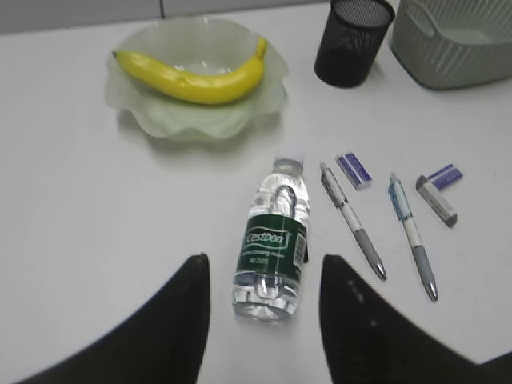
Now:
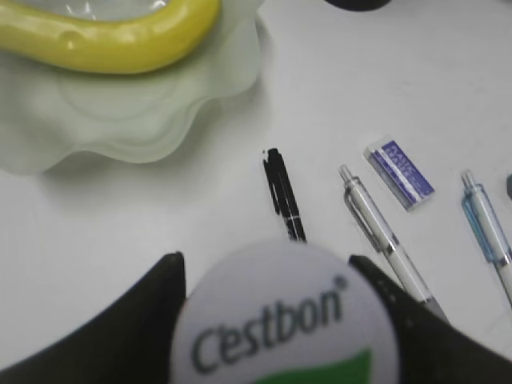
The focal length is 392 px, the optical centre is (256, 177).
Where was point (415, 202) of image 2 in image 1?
[360, 183]
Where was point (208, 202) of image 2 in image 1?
[244, 172]
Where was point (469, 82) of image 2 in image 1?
[399, 129]
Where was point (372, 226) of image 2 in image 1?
[334, 193]
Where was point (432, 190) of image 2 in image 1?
[370, 179]
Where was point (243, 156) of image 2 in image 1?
[265, 152]
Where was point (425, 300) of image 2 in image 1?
[358, 229]
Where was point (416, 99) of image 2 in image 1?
[367, 134]
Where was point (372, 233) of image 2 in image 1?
[334, 197]
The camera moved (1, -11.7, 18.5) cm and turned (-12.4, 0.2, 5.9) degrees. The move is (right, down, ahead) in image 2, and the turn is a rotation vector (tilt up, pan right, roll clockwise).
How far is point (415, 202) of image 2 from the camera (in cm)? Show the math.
Same point in image 1: (360, 183)
Lens distortion: small
Without the rotation = (360, 183) rotated by (12.4, -0.2, -5.9) degrees = (357, 86)
Disparity in y = 86 − 202 = -116 px
Pixels from centre = 86 − 177 = -91 px
Depth = (focal length × move down − pixels from centre × move ahead) ÷ disparity = (392 × (-11.7) − (-91) × 18.5) ÷ (-116) = (-4586.4 − (-1683.5)) ÷ (-116) = -2902.9 ÷ (-116) = 25.0 cm
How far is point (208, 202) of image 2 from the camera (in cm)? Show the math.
Same point in image 1: (244, 172)
Lens distortion: small
Without the rotation = (244, 172) rotated by (12.4, -0.2, -5.9) degrees = (237, 87)
Disparity in y = 87 − 202 = -115 px
Pixels from centre = 87 − 177 = -90 px
Depth = (focal length × move down − pixels from centre × move ahead) ÷ disparity = (392 × (-11.7) − (-90) × 18.5) ÷ (-115) = (-4586.4 − (-1665)) ÷ (-115) = -2921.4 ÷ (-115) = 25.4 cm
